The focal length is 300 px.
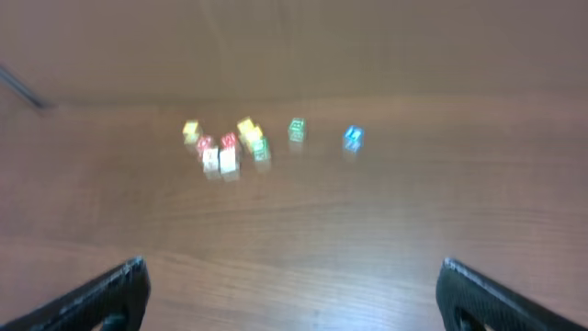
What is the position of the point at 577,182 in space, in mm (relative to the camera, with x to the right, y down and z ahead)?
(430, 27, 444)

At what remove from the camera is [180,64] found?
0.662 m

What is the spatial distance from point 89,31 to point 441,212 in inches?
30.57

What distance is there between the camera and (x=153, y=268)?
1.649 ft

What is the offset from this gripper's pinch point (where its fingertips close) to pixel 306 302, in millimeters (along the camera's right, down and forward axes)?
(22, 162, 330)

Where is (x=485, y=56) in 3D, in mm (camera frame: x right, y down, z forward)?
(339, -188, 515)

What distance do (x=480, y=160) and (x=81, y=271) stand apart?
0.723 metres

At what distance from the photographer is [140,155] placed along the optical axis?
671 mm

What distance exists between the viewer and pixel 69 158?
28.28 inches

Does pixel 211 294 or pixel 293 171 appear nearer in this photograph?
pixel 211 294

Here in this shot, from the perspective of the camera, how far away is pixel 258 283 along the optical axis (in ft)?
1.486

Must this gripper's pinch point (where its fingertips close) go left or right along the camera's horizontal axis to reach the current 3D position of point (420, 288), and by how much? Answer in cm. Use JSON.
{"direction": "right", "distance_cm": 17.7}

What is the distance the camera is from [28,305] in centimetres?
51.0

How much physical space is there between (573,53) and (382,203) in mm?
397

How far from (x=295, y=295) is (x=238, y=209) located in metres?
0.182

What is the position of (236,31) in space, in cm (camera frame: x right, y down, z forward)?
(-10.4, -25.3, 56.6)

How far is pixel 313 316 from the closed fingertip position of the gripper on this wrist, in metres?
0.364

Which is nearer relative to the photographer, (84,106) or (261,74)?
(261,74)

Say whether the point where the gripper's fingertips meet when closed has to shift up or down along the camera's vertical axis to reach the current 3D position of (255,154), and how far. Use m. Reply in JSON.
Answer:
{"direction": "up", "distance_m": 0.054}

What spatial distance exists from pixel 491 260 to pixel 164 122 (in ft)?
2.312

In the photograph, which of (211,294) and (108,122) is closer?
(211,294)

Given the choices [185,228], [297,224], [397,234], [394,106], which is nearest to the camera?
[397,234]

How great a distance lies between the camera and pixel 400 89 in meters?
0.605

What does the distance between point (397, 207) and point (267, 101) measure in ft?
1.233

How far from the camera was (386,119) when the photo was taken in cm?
58.8

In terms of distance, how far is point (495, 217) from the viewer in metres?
0.438

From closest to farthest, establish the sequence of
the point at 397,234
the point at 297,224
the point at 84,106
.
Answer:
1. the point at 397,234
2. the point at 297,224
3. the point at 84,106
